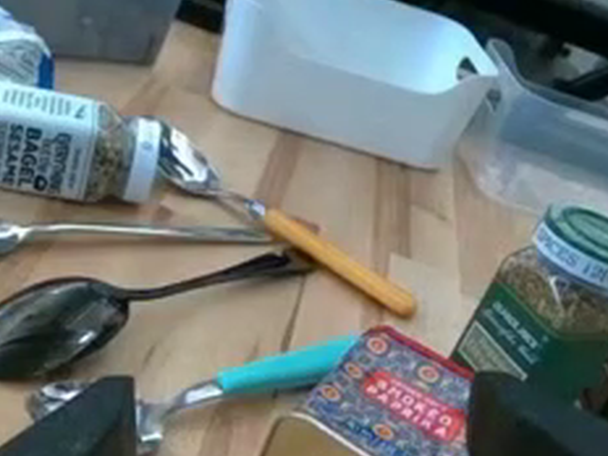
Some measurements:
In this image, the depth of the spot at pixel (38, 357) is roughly 31.2 centimetres.
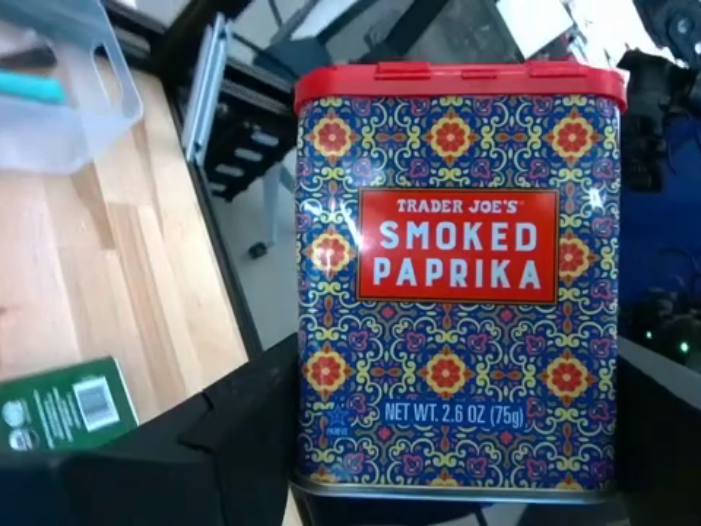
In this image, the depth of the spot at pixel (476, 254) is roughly 8.5 centimetres.
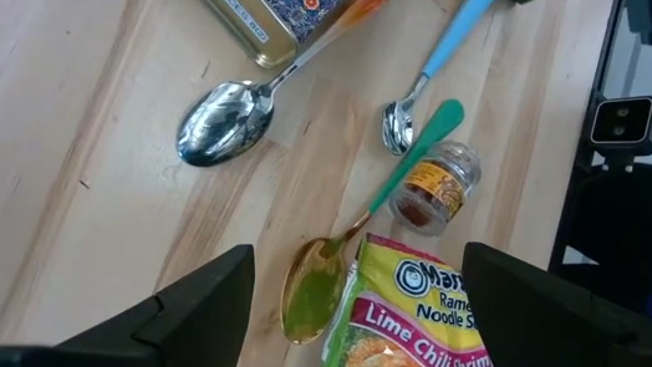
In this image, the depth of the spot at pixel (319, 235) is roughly 24.4 centimetres.
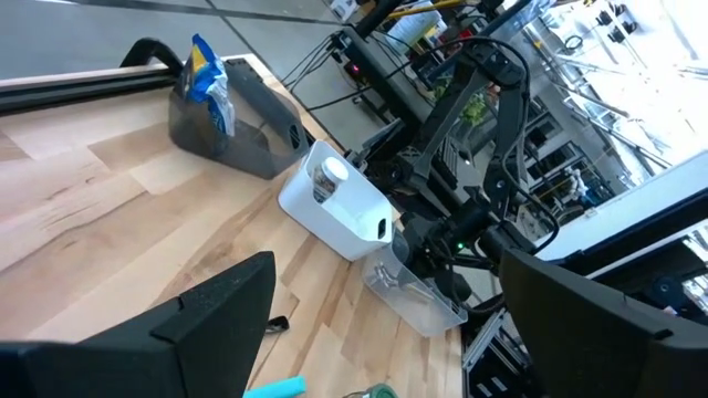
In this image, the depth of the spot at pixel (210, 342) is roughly 7.0 centimetres.
